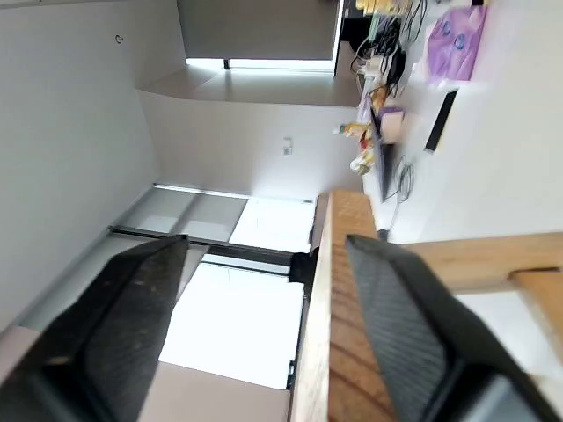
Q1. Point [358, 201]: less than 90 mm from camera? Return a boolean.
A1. False

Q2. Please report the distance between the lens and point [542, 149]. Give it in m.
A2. 0.295

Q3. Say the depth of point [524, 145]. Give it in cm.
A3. 32.2

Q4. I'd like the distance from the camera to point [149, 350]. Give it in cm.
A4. 7.5

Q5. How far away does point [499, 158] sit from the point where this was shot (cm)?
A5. 36.6

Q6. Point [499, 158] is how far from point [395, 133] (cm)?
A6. 56.9

